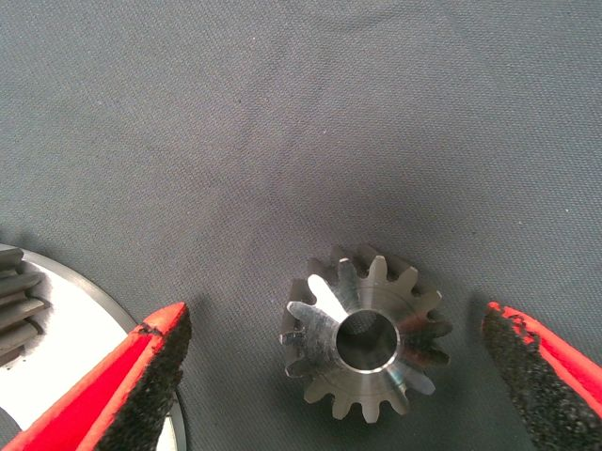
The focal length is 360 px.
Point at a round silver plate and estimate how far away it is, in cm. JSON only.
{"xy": [82, 323], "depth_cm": 10.6}
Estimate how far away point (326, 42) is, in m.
0.104
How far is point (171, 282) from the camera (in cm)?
11.2
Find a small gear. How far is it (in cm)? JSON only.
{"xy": [362, 326], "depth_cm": 10.5}
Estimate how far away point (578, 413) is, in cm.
6.4
